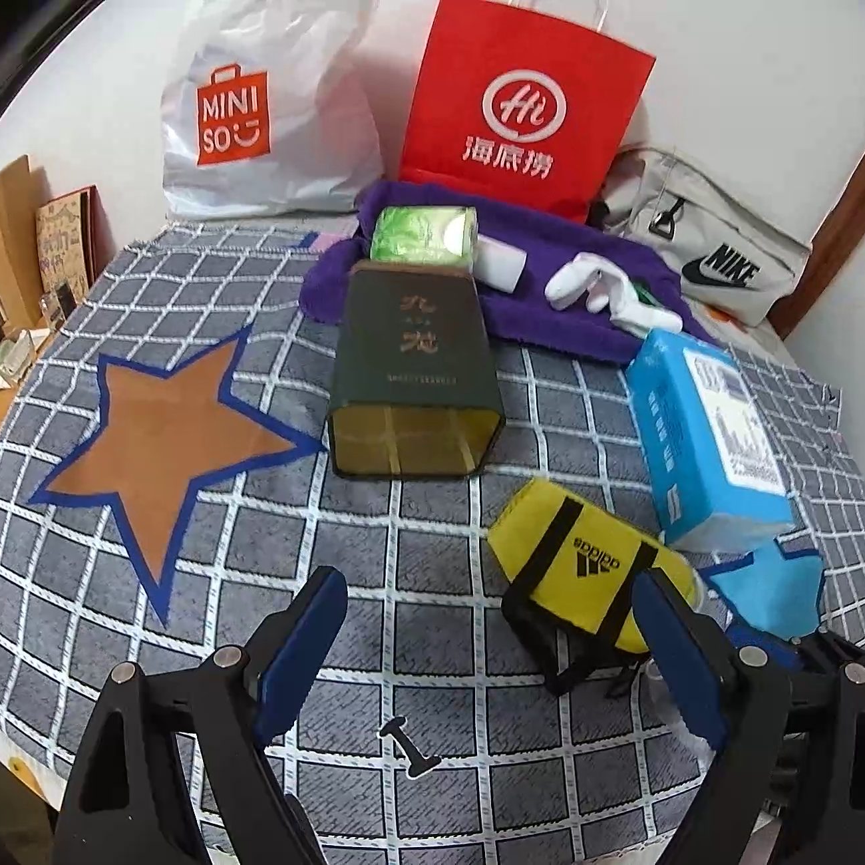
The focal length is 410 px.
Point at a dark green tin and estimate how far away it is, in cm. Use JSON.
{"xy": [417, 360], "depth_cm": 18.2}
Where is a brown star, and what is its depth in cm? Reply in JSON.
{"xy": [158, 426], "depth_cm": 18.4}
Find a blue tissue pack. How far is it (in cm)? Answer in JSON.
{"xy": [703, 426], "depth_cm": 23.0}
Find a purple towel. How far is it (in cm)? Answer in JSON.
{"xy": [563, 320], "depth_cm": 28.2}
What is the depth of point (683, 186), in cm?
37.3
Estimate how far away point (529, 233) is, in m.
0.407
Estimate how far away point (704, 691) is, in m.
0.065
